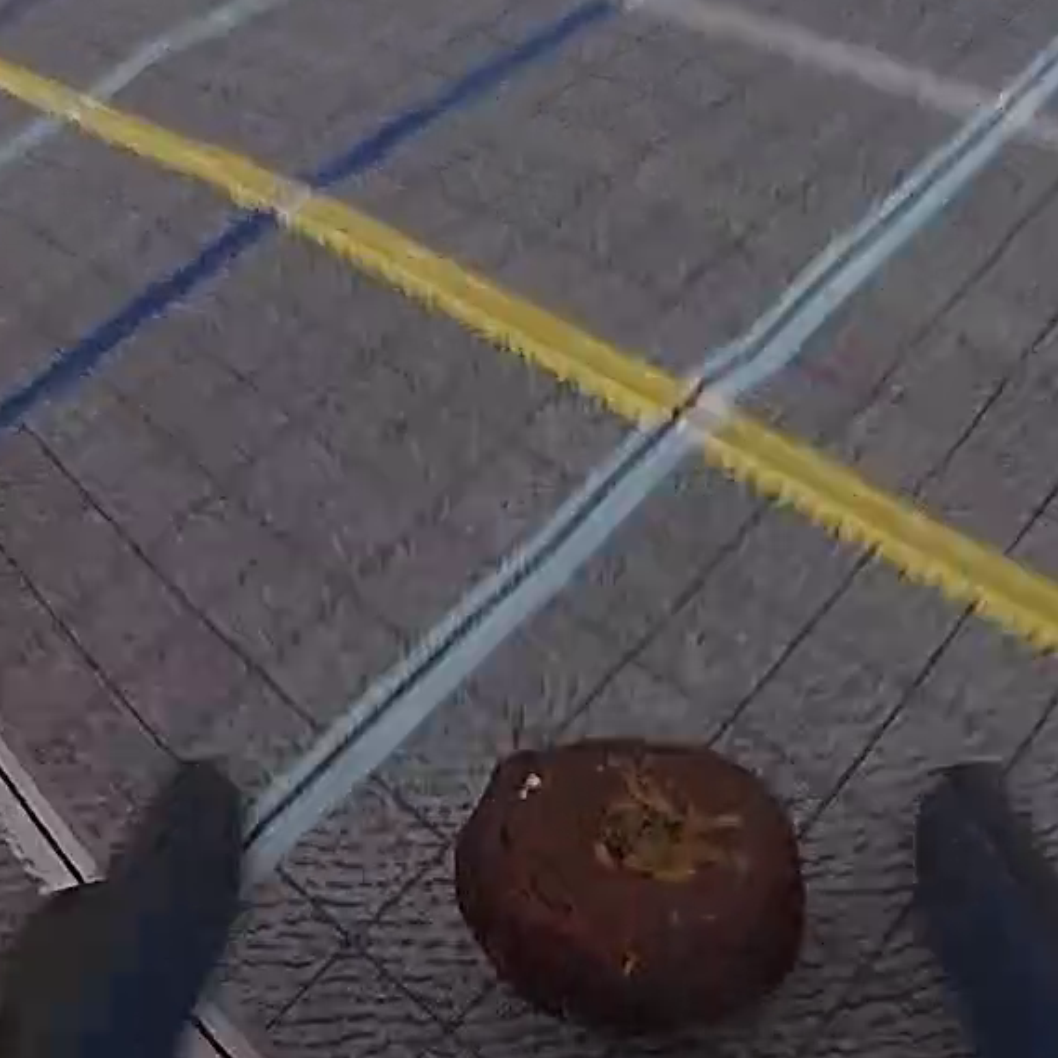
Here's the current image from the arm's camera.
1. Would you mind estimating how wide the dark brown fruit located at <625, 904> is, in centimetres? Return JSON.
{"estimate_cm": 3.5}
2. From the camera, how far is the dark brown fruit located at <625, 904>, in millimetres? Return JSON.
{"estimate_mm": 104}
